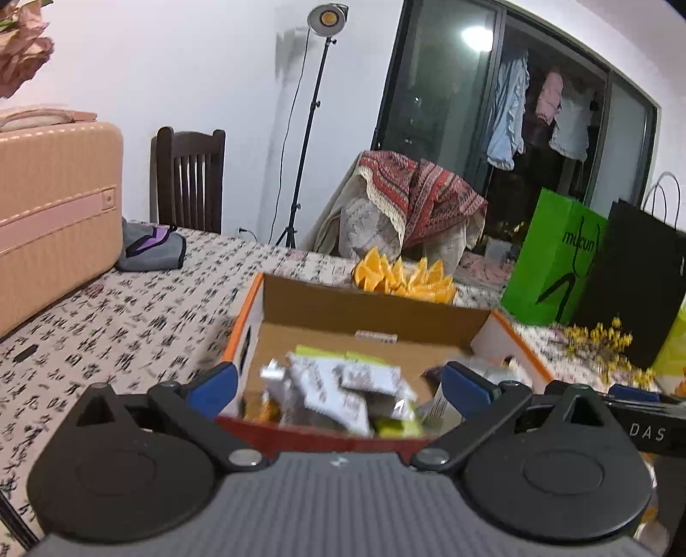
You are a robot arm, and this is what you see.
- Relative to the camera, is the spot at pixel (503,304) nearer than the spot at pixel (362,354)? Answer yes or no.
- no
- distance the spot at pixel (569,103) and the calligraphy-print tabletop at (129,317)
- approx. 3.389 metres
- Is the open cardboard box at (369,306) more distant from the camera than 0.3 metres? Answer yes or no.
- yes
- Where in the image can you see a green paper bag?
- (553,257)
